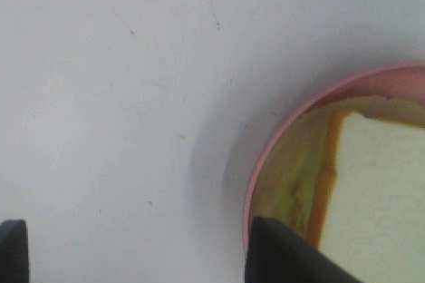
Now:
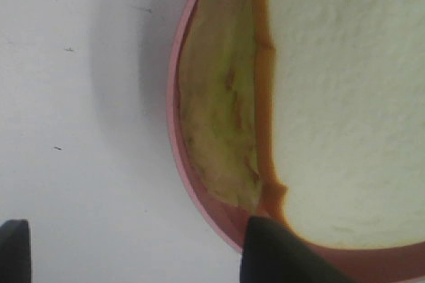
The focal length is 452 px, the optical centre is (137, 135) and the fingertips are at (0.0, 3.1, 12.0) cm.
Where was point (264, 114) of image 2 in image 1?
[318, 216]
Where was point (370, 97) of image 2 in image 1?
[397, 225]
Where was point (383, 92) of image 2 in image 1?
[407, 223]
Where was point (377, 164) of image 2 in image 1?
[394, 275]
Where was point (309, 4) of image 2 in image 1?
[365, 152]
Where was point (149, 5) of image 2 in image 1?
[247, 122]
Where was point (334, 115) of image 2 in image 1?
[369, 231]
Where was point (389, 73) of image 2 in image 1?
[413, 211]
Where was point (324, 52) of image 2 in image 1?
[370, 185]
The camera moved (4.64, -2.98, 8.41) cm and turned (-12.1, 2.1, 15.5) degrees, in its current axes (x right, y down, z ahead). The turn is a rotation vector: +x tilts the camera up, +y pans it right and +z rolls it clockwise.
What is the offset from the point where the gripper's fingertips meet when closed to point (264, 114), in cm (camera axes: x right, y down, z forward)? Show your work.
Same point in image 1: (318, 216)
Lens distortion: small
Without the rotation = (318, 216) rotated by (12.1, -2.1, -15.5) degrees = (300, 72)
Parallax in y = 72 - 114 = -42 px
Pixels from centre = 72 - 135 = -63 px
Depth = (focal length * move down - pixels from centre * move ahead) / parallax = (452 * (-2.98) - (-63) * 8.41) / (-42) = (-1346.96 - (-529.83)) / (-42) = -817.13 / (-42) = 19.5 cm
Right of the camera = (x - centre x) * depth / focal length = (264 - 137) * 19.5 / 452 = 5.5 cm
Down from the camera = (y - centre y) * depth / focal length = (114 - 135) * 19.5 / 452 = -0.9 cm
Offset = (right, down, depth) - fingertips = (5.5, -0.9, 19.5) - (0.0, 3.1, 12.0) = (5.5, -4.0, 7.5) cm
Between the fingers? no
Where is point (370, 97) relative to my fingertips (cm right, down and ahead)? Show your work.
Same point in image 1: (397, 225)
Lens distortion: small
Without the rotation = (397, 225) rotated by (12.1, -2.1, -15.5) degrees = (376, 60)
Parallax in y = 60 - 97 = -37 px
Pixels from centre = 60 - 135 = -75 px
Depth = (focal length * move down - pixels from centre * move ahead) / parallax = (452 * (-2.98) - (-75) * 8.41) / (-37) = (-1346.96 - (-630.75)) / (-37) = -716.21 / (-37) = 19.4 cm
Right of the camera = (x - centre x) * depth / focal length = (370 - 137) * 19.4 / 452 = 10.0 cm
Down from the camera = (y - centre y) * depth / focal length = (97 - 135) * 19.4 / 452 = -1.6 cm
Offset = (right, down, depth) - fingertips = (10.0, -1.6, 19.4) - (0.0, 3.1, 12.0) = (10.0, -4.7, 7.4) cm
Between the fingers? no
